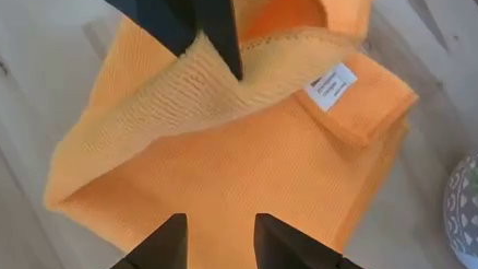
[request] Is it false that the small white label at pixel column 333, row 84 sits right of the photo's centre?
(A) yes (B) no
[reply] B
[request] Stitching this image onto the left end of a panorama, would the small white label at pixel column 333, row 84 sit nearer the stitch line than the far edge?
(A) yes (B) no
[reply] A
